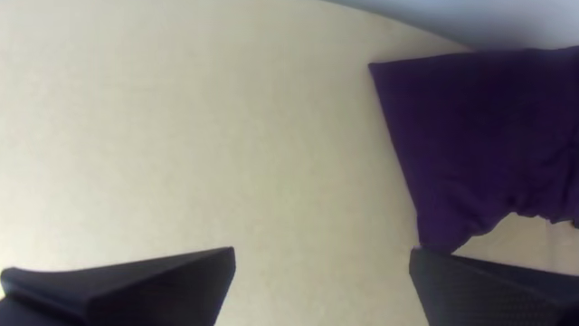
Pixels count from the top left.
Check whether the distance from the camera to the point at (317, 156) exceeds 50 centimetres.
Nope.
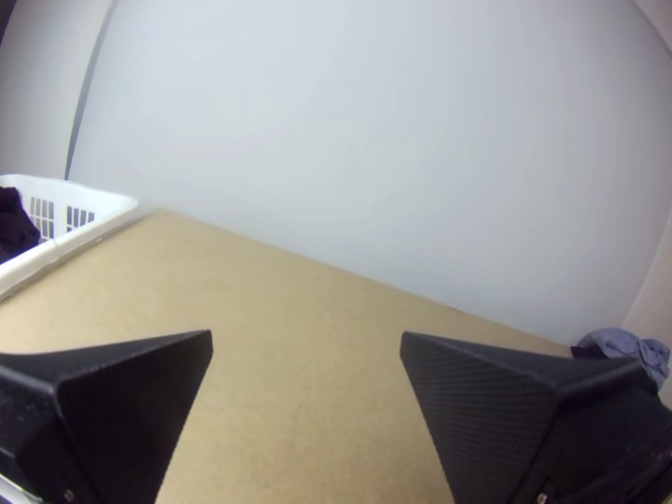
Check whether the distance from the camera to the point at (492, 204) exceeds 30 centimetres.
Yep.
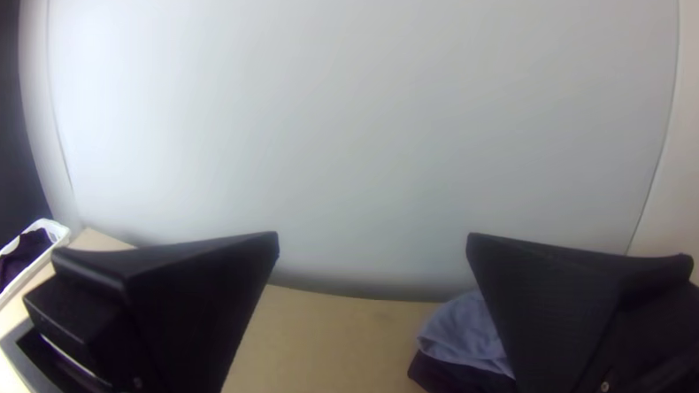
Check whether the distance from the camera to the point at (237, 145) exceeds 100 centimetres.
Nope.
